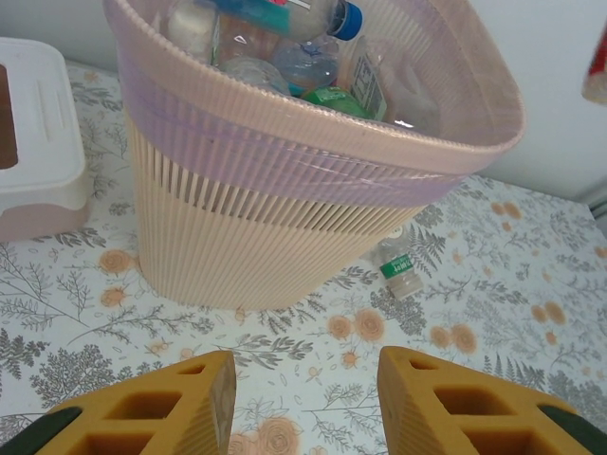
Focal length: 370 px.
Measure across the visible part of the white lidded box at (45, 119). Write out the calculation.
True size: about 19.9 cm
Endpoints: (45, 45), (45, 235)
Size in the image = 235 - 45 = 190 px
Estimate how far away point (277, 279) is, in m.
0.33
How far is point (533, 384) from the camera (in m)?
0.51
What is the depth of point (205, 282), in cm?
33.6
